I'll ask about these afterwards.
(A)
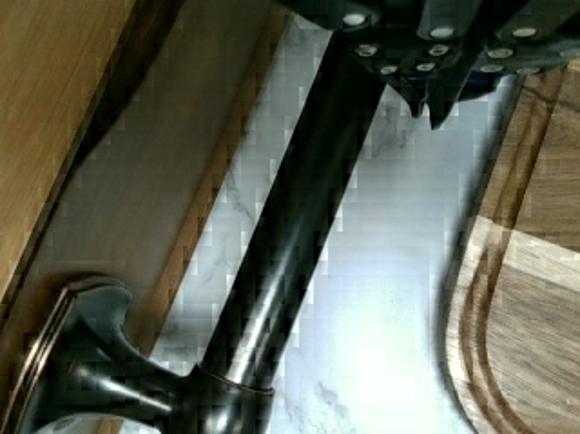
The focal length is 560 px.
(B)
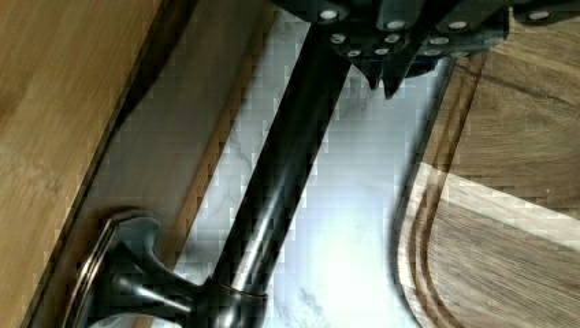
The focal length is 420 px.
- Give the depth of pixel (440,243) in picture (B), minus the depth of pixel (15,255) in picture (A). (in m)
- 0.101 m
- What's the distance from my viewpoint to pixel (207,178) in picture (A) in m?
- 0.241 m
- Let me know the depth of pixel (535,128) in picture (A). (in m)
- 0.229 m
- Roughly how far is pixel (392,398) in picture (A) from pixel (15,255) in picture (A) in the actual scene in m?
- 0.158 m
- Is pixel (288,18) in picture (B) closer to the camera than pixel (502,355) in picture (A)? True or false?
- false
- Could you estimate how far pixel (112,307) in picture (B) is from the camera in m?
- 0.144 m
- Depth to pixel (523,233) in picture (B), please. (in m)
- 0.220 m
